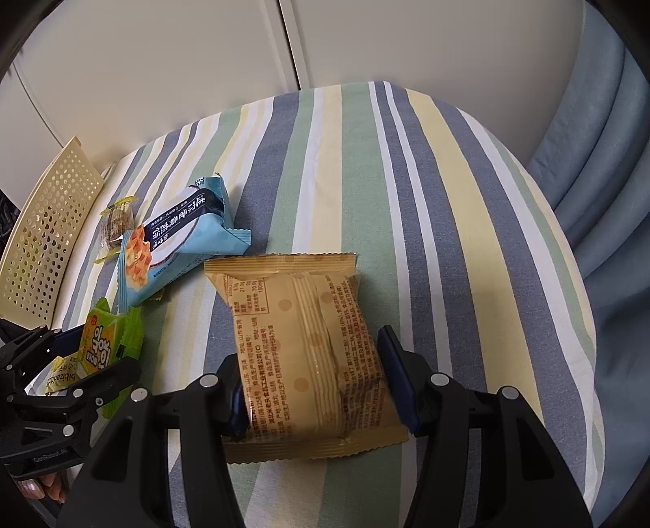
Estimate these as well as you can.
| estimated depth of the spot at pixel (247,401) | 0.071 meters |
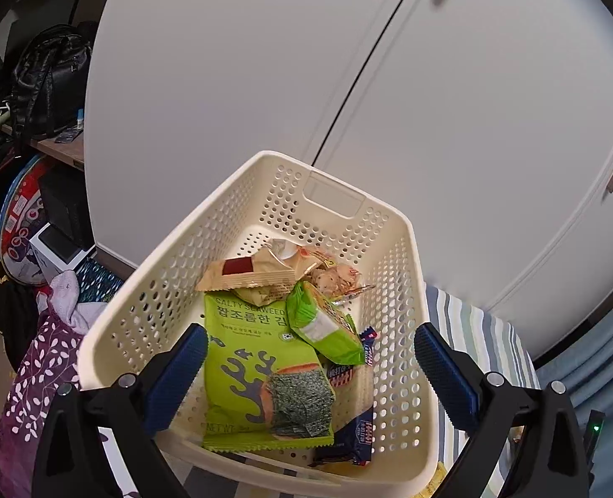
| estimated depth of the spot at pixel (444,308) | 0.390 meters |
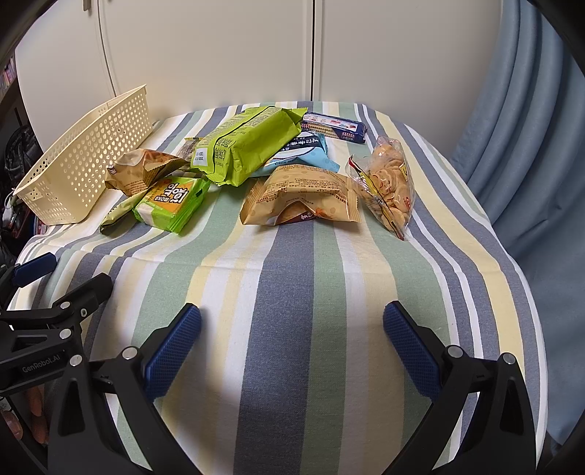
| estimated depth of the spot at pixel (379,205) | 0.187 meters |
